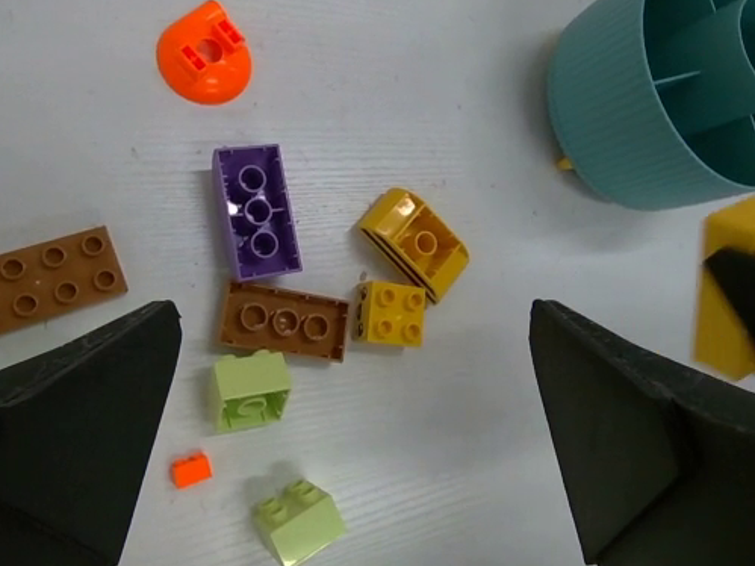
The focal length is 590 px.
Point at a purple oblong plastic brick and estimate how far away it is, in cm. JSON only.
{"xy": [250, 176], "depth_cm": 29.0}
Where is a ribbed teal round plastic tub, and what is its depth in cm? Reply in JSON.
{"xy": [680, 74], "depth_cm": 33.8}
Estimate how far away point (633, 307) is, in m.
0.406
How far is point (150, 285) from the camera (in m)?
0.277
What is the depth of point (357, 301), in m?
0.320
